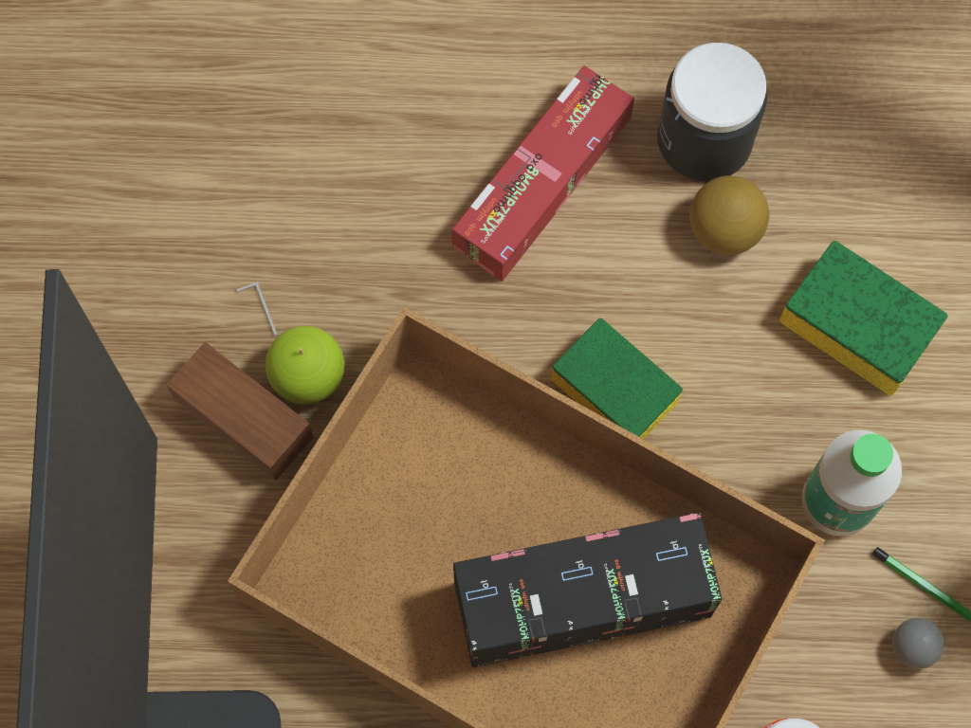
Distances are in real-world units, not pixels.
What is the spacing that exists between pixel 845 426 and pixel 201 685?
1.856ft

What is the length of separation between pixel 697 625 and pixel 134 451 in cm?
48.0

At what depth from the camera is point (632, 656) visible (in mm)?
1468

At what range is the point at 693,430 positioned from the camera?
60.30 inches

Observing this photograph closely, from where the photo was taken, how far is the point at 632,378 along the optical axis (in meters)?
1.509

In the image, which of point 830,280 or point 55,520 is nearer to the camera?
point 55,520

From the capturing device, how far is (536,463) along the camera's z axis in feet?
4.984

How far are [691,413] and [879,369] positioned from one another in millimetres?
157

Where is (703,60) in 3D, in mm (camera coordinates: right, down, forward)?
(179, -250, 1523)

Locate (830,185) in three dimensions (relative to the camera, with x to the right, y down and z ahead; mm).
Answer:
(299, -155, 1604)

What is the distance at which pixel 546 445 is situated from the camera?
1524 millimetres

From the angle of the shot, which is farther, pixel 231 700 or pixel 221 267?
pixel 221 267

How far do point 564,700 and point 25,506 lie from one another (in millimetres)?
466

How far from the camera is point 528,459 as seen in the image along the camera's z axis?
1.520 metres

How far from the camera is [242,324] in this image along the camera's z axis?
1.560m

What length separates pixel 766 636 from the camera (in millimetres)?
1401

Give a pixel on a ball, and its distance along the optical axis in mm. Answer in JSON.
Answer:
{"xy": [918, 643], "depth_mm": 1436}
